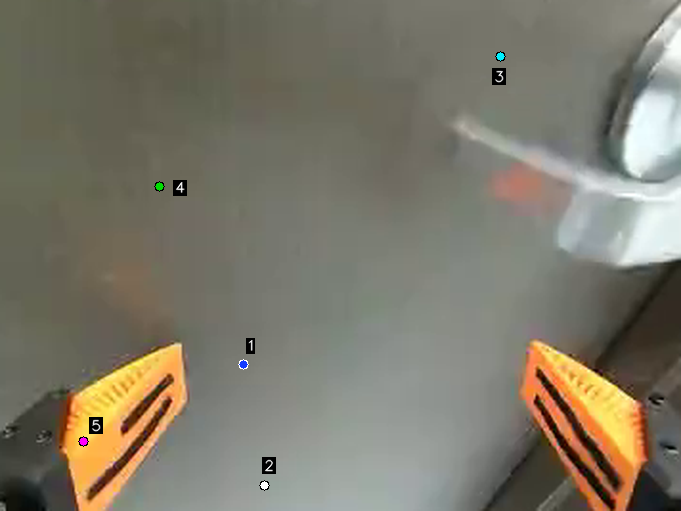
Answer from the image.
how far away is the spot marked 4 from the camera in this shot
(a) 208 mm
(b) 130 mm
b
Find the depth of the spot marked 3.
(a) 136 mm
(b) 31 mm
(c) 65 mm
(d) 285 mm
a
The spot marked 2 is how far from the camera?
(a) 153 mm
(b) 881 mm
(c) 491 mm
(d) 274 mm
d
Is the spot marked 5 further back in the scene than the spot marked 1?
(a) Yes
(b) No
b
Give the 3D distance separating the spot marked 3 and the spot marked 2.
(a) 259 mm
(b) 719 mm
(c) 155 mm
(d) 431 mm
a
